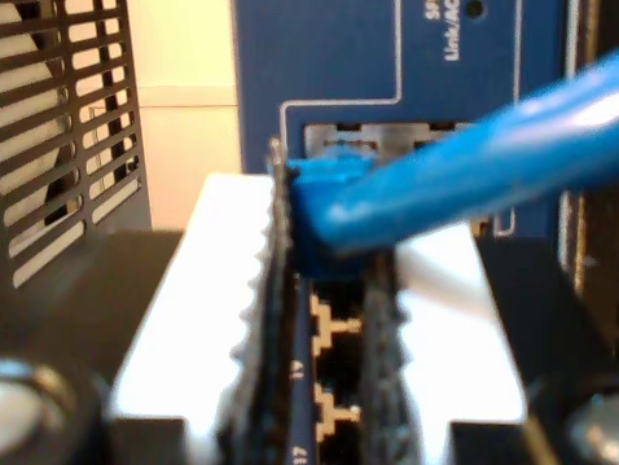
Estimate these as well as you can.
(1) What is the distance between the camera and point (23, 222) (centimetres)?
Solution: 38.6
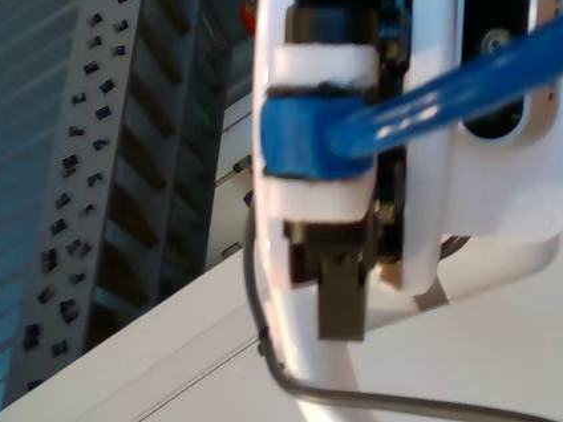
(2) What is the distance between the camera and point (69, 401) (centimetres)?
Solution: 170.7
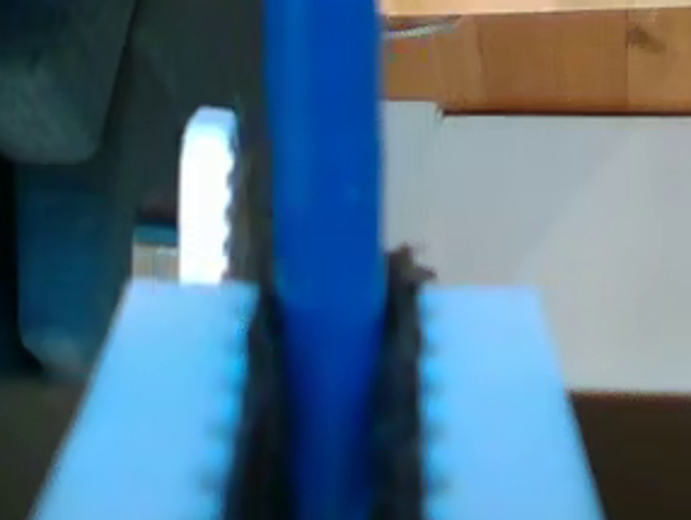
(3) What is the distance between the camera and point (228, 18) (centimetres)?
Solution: 165.6
